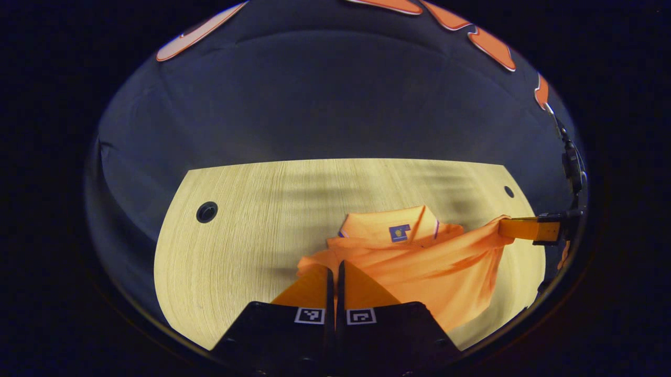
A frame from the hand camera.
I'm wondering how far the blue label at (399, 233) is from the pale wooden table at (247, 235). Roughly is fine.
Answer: about 277 mm
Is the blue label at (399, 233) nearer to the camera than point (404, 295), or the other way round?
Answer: point (404, 295)
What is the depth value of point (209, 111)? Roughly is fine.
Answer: about 213 mm
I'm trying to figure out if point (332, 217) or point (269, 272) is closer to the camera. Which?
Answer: point (269, 272)
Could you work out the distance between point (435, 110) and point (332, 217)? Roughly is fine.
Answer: about 322 mm
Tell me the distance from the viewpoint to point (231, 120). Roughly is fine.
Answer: about 249 mm
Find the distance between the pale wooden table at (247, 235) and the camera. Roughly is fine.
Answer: about 272 mm
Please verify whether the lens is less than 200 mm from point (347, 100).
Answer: no
